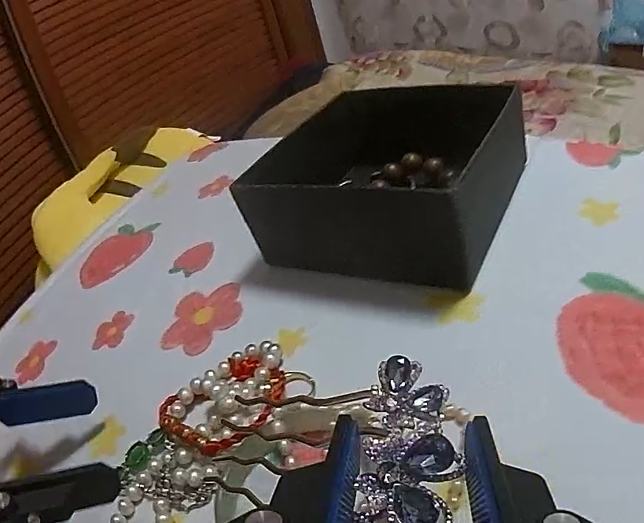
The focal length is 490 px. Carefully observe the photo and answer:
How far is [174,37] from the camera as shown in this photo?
3.437ft

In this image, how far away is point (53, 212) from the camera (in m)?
0.652

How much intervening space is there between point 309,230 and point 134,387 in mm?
130

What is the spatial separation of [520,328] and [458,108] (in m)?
0.159

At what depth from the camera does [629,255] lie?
204 mm

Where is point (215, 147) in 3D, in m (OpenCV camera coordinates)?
(-0.117, -0.123, 0.505)

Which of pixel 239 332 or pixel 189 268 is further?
pixel 189 268

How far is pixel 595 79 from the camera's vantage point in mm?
1039

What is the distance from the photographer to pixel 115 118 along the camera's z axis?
95.5 cm

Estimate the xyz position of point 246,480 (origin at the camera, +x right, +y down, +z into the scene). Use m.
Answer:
(-0.033, 0.087, 0.181)

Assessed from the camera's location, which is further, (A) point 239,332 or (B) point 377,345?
(A) point 239,332

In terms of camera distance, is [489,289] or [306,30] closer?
[489,289]

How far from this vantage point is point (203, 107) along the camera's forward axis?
1158mm

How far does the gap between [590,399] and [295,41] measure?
4.810 ft

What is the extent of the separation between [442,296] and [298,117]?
100.5 cm

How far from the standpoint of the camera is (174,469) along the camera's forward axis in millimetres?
195

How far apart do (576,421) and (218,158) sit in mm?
414

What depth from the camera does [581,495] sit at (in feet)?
0.426

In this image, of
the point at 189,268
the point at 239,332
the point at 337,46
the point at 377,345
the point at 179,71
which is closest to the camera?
the point at 377,345

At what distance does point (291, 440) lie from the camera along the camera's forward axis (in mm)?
187

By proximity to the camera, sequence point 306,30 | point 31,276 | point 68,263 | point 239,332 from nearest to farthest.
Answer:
1. point 239,332
2. point 68,263
3. point 31,276
4. point 306,30

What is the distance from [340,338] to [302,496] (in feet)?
0.465

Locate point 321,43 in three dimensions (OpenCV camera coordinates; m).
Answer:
(-0.041, -1.086, 2.254)
